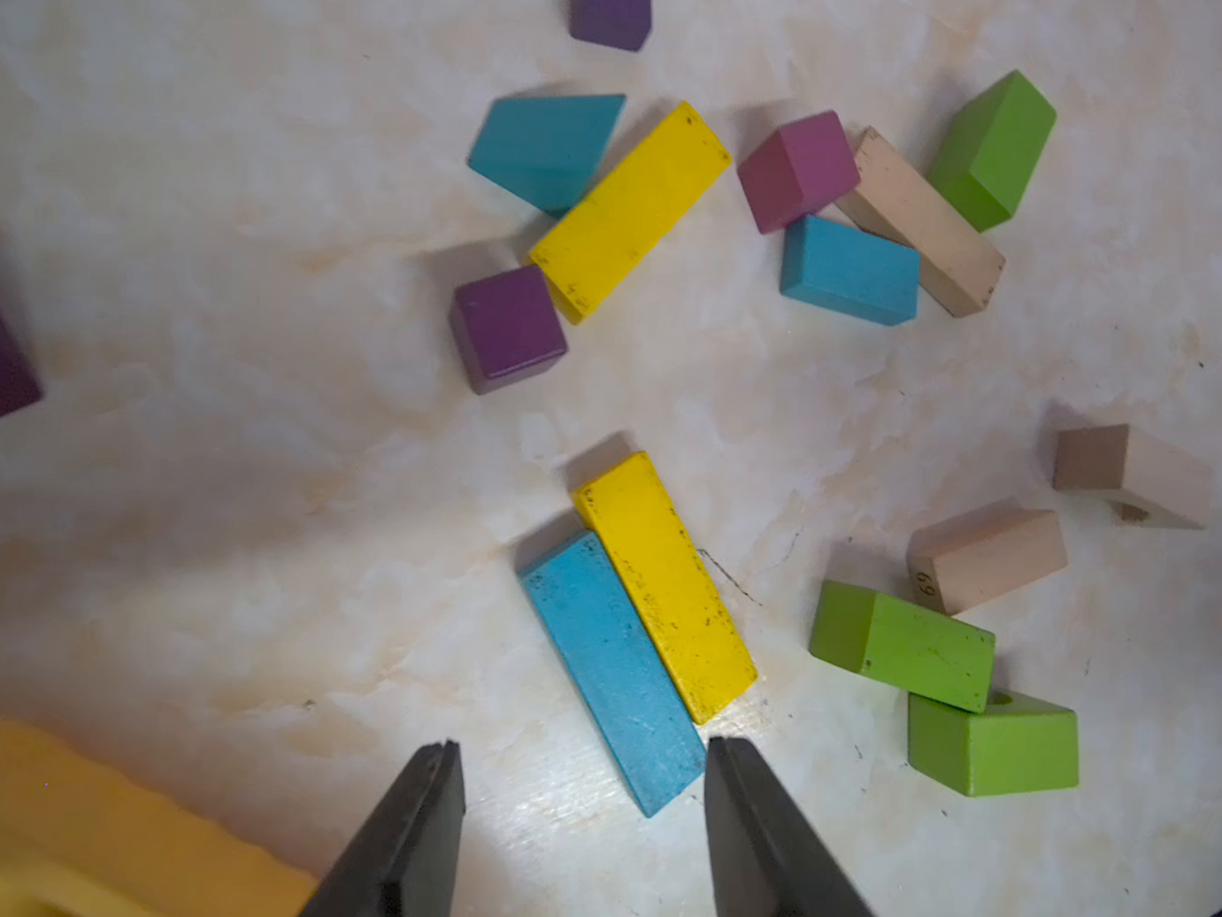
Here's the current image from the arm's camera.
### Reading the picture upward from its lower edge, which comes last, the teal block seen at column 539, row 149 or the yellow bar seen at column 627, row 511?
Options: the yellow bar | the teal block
the teal block

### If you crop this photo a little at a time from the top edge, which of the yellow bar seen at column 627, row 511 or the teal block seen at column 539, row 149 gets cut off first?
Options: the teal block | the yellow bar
the teal block

